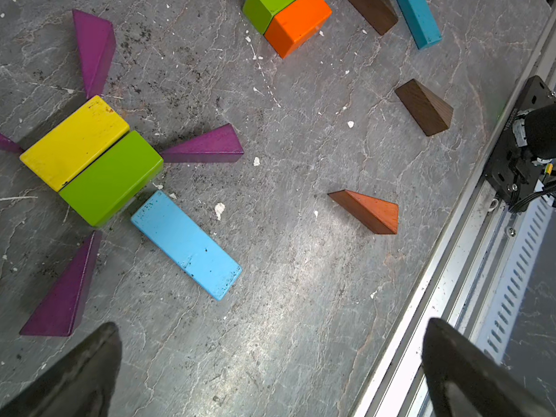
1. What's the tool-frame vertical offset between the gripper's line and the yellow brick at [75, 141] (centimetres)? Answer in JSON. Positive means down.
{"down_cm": -1.4}
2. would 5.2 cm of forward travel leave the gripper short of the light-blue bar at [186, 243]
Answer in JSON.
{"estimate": true}
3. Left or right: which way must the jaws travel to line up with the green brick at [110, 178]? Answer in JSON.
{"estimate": "left"}
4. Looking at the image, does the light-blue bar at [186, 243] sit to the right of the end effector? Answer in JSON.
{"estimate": false}
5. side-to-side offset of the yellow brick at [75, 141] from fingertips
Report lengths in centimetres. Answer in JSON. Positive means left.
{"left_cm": 12.7}
